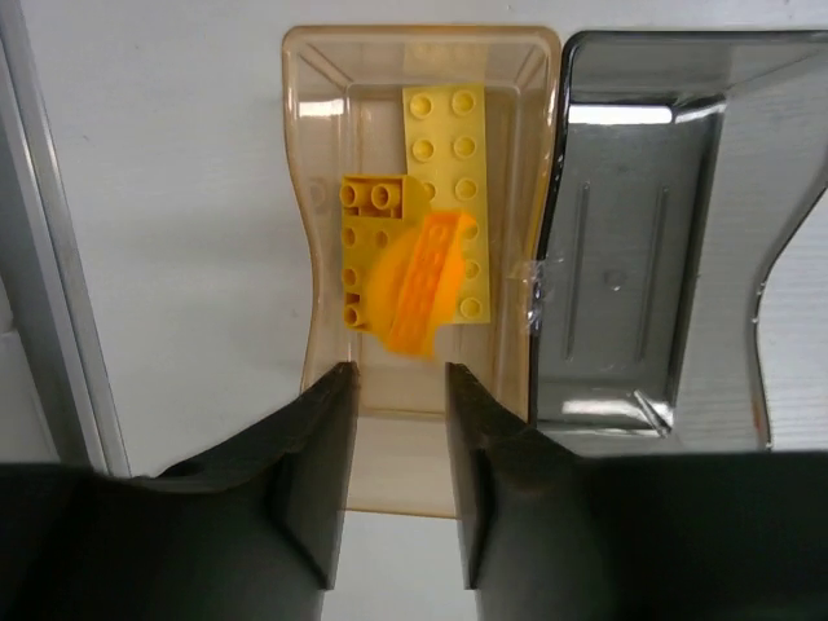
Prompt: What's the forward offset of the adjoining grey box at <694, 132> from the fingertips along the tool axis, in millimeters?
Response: 102 millimeters from the fingertips.

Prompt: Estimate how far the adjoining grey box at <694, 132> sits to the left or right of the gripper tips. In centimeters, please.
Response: Approximately 11.7 centimeters right.

